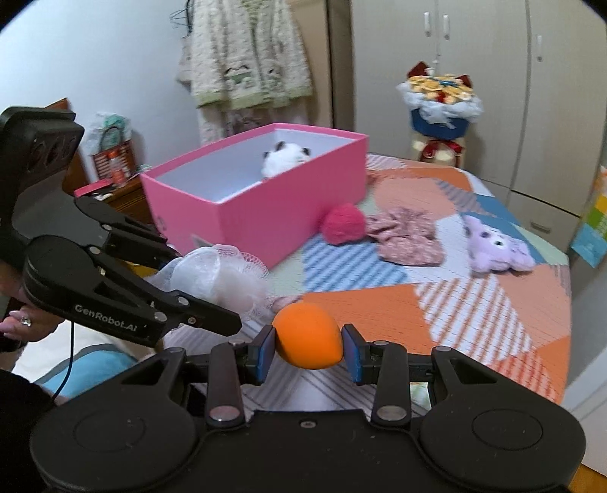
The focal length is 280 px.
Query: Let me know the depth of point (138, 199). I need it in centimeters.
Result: Looks like 110.9 cm.
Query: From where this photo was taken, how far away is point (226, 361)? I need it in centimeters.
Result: It's about 8.4 cm away.
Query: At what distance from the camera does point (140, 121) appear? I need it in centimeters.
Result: 121.7 cm, roughly.
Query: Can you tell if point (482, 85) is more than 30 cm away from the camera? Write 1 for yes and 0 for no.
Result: 1
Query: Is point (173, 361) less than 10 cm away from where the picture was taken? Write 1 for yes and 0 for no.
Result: 1
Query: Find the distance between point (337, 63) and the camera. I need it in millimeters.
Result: The camera is 1086 mm from point (337, 63).
